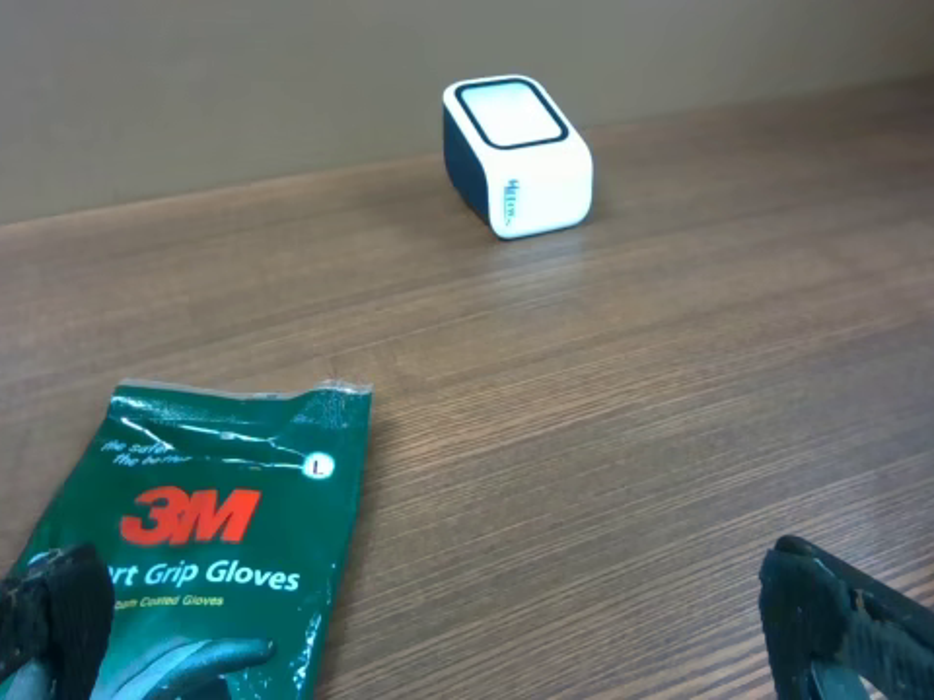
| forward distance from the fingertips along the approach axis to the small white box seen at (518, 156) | 40.7 centimetres |
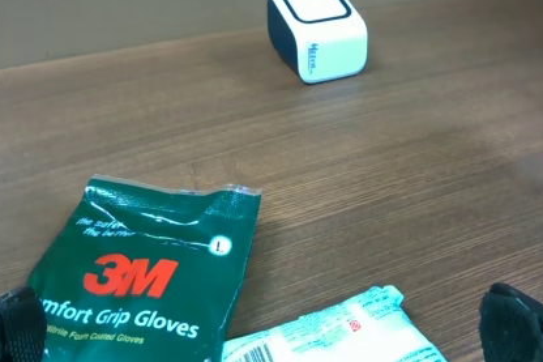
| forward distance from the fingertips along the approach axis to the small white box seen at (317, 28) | 40.6 centimetres |
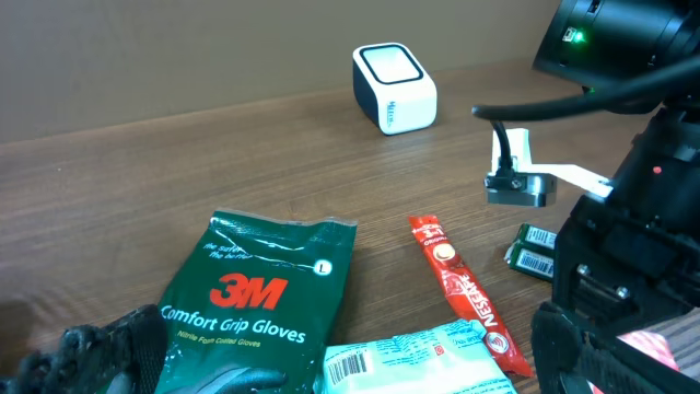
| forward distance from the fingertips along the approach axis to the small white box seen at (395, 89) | 40.6 centimetres |
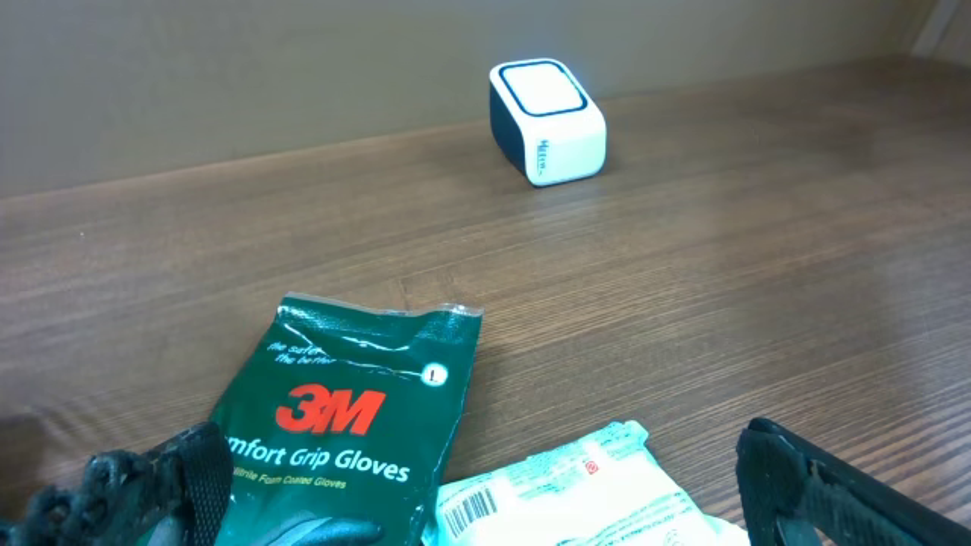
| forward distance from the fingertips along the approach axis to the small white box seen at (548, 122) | 40.6 centimetres |
